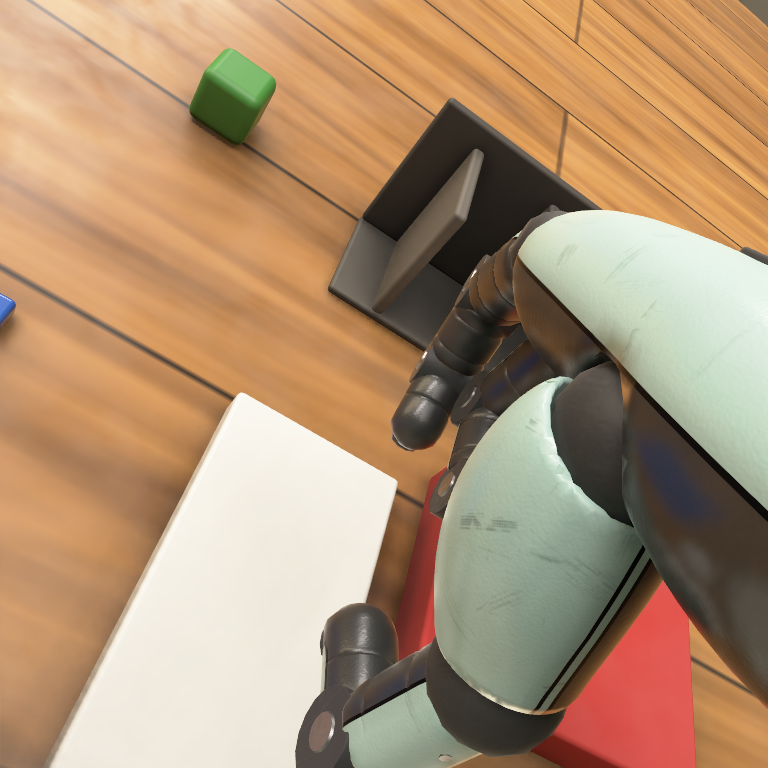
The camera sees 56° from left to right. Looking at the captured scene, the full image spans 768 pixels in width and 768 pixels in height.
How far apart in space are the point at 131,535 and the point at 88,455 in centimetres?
3.1

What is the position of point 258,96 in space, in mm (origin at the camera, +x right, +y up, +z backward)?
(-59, 134, -338)

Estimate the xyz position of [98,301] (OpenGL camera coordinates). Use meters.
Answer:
(-0.108, 0.031, -0.273)

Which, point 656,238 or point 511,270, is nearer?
point 656,238

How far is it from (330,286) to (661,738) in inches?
9.12

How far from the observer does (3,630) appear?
0.667 feet

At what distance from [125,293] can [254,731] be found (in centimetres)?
16.6

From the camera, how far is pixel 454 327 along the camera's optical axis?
0.609ft

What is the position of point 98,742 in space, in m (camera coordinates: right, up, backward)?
(-0.074, -0.093, -0.189)

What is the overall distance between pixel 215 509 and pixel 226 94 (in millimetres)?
201

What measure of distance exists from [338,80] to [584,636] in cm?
40.9

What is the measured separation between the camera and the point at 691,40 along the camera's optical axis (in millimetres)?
915

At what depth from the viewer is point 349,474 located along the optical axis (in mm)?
274

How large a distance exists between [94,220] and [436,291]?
6.59 inches

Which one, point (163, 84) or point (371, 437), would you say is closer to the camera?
point (371, 437)

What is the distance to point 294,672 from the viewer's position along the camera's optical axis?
22.5 centimetres

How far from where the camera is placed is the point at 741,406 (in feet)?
0.224

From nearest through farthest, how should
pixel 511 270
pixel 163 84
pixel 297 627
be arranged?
pixel 511 270, pixel 297 627, pixel 163 84

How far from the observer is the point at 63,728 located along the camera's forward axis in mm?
196

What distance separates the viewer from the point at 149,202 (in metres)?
0.310

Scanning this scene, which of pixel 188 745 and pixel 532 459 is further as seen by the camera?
pixel 188 745

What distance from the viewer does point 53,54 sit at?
325 mm

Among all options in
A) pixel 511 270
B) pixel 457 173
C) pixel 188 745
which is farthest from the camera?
pixel 457 173
